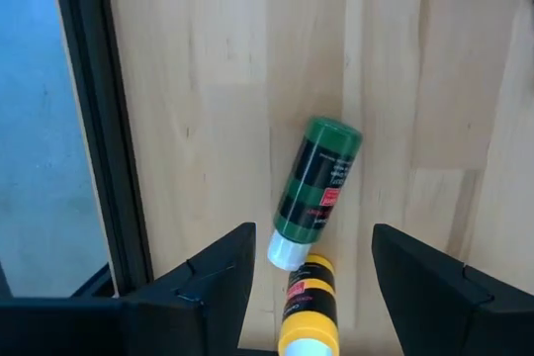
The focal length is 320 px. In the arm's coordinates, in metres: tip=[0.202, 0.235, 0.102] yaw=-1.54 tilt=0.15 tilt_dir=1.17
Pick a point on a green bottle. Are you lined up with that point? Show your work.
Green bottle: pixel (312, 188)
Spot straight below the gripper: (321, 175)
Gap right in the picture ~ -0.005 m
Gap up in the picture ~ -0.008 m
Picture right, in the arm's axes = (cos(yaw), sin(yaw)) = (cos(-1.54), sin(-1.54)) = (0.031, -1.000)
Picture up, in the arm's axes = (-sin(yaw), cos(yaw)) = (1.000, 0.031)
Move = gap right * picture right + gap up * picture up = -0.005 * (0.031, -1.000) + (-0.008) * (1.000, 0.031) = (-0.008, 0.005) m
New position = tip + move = (0.202, 0.235) + (-0.008, 0.005) = (0.194, 0.240) m
Distance to move = sqrt((-0.008)**2 + 0.005**2) = 0.009 m
Lined up (within 0.02 m)? 0.009 < 0.02, so yes
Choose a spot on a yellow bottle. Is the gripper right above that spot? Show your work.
Yellow bottle: pixel (308, 311)
Spot straight below the gripper: (321, 175)
Gap right in the picture ~ -0.005 m
Gap up in the picture ~ -0.073 m
Picture right, in the arm's axes = (cos(yaw), sin(yaw)) = (cos(-1.54), sin(-1.54)) = (0.031, -1.000)
Picture up, in the arm's axes = (-sin(yaw), cos(yaw)) = (1.000, 0.031)
Move = gap right * picture right + gap up * picture up = -0.005 * (0.031, -1.000) + (-0.073) * (1.000, 0.031) = (-0.073, 0.003) m
New position = tip + move = (0.202, 0.235) + (-0.073, 0.003) = (0.129, 0.238) m
Distance to move = sqrt((-0.073)**2 + 0.003**2) = 0.073 m
Lined up (within 0.02 m)? 0.073 >= 0.02, so no
